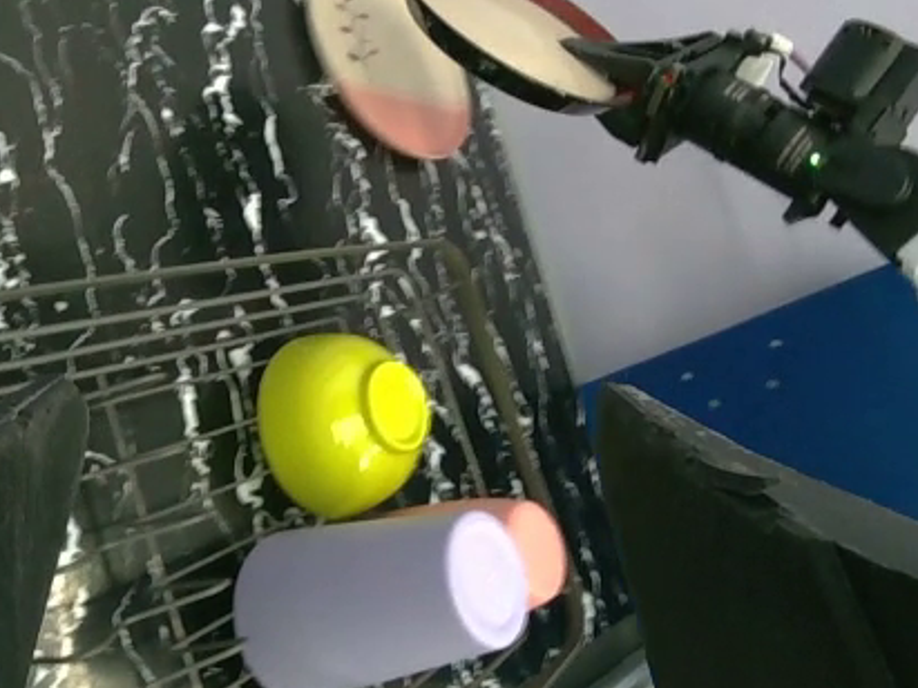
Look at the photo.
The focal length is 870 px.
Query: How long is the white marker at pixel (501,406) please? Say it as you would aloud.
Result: can't see any white marker
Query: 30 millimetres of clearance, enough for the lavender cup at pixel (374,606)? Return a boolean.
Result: false
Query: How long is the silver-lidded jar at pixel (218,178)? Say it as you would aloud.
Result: silver-lidded jar not visible
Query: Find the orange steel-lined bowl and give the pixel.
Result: no orange steel-lined bowl in this image
